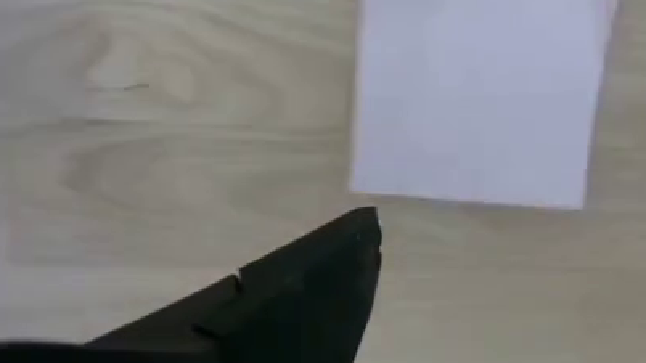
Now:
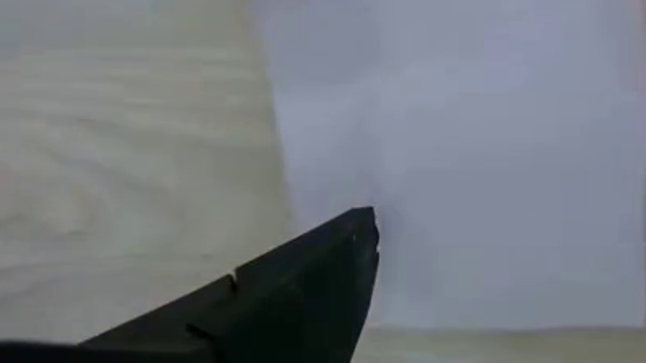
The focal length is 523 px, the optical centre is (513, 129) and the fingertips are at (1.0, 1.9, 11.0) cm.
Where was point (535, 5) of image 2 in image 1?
out of view
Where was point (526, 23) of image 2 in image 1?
[535, 0]
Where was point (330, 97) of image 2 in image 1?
[401, 28]
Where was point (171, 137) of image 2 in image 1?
[282, 41]
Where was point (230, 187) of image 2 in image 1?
[314, 82]
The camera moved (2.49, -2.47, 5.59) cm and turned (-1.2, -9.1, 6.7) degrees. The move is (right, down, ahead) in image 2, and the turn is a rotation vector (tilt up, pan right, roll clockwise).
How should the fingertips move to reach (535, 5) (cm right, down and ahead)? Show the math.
Same point in image 1: out of view, so can't triangulate
Depth by eye ≈ 10.2 cm
Right of the camera = (x - centre x) · depth / focal length = (535 - 513) · 10.2 / 523 = 0.4 cm
Down from the camera = (y - centre y) · depth / focal length = (5 - 129) · 10.2 / 523 = -2.4 cm
From the fingertips = (right, down, depth) - fingertips = (0.4, -2.4, 10.2) - (1.0, 1.9, 11.0) = (-0.6, -4.3, -0.8) cm
Between the fingers? no
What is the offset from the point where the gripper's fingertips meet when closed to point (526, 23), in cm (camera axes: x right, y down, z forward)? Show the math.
Same point in image 1: (535, 0)
Lens distortion: small
With the camera's turn undone = (535, 0) rotated by (1.2, 9.1, -6.7) degrees = (603, -21)
Disparity in x = 603 - 526 = 77 px
Pixels from centre = 603 - 513 = 90 px
Depth = (focal length · move right - pixels from centre · move ahead) / disparity = (523 · 2.49 - 90 · 5.59) / 77 = (1302.27 - 503.1) / 77 = 799.17 / 77 = 10.4 cm
Right of the camera = (x - centre x) · depth / focal length = (526 - 513) · 10.4 / 523 = 0.3 cm
Down from the camera = (y - centre y) · depth / focal length = (23 - 129) · 10.4 / 523 = -2.1 cm
From the fingertips = (right, down, depth) - fingertips = (0.3, -2.1, 10.4) - (1.0, 1.9, 11.0) = (-0.7, -4.0, -0.6) cm
Between the fingers? no
